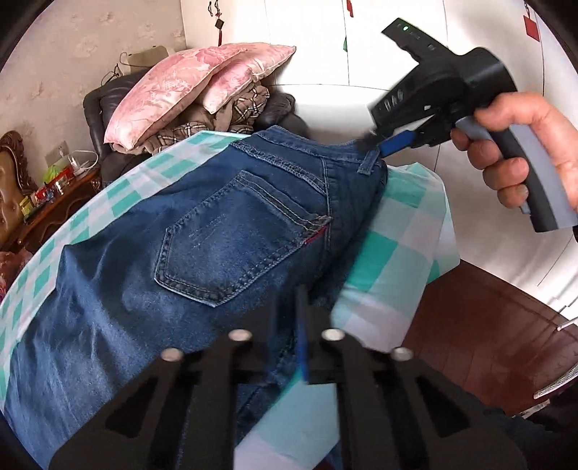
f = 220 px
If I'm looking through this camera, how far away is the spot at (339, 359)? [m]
The camera is 0.070m from the spot at (339, 359).
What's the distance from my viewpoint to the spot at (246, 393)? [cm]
About 11.5cm.
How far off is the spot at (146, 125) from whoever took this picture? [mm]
Roughly 484mm.
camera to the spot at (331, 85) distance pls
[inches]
The camera is 30.6in from the spot at (331, 85).
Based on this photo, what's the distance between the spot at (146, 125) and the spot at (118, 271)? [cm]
I'd say 52.4cm.
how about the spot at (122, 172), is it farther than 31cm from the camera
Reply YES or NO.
YES.
